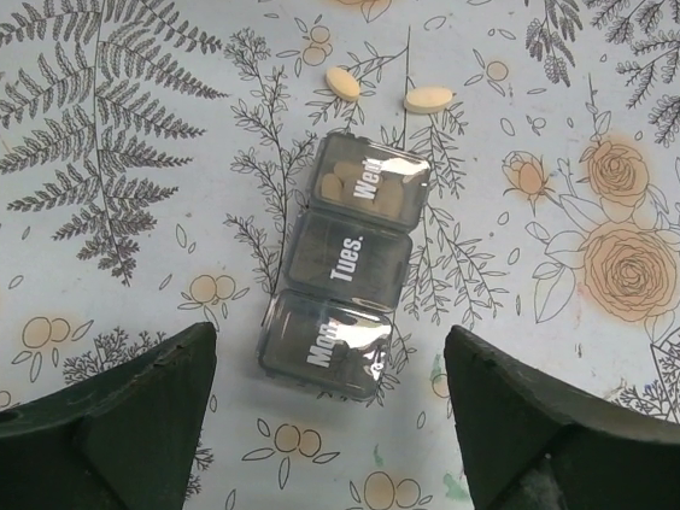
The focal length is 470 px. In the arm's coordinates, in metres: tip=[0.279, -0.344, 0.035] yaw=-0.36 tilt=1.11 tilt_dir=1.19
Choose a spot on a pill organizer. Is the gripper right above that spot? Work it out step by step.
Pill organizer: at (362, 179)
Going straight down, the gripper lands at: (327, 337)
Offset right in the image: about 0.011 m
Offset up in the image: about 0.053 m
Image right, in the arm's axes = (cos(yaw), sin(yaw)) = (cos(-0.36), sin(-0.36)) = (0.936, -0.352)
Image up, in the arm's axes = (-sin(yaw), cos(yaw)) = (0.352, 0.936)
Move = offset right * image right + offset up * image up = 0.011 * (0.936, -0.352) + 0.053 * (0.352, 0.936) = (0.029, 0.046) m
Goal = tip + move = (0.279, -0.344) + (0.029, 0.046) = (0.308, -0.298) m
Distance to move = sqrt(0.029^2 + 0.046^2) = 0.054 m
Lined up (within 0.02 m)? 0.054 >= 0.02, so no
